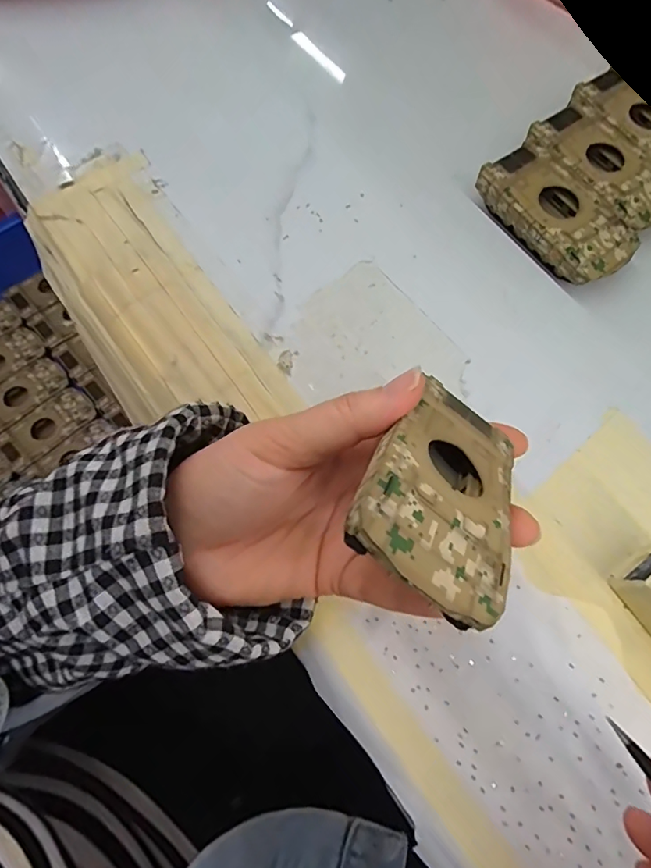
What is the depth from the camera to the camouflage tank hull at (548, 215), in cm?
30.1
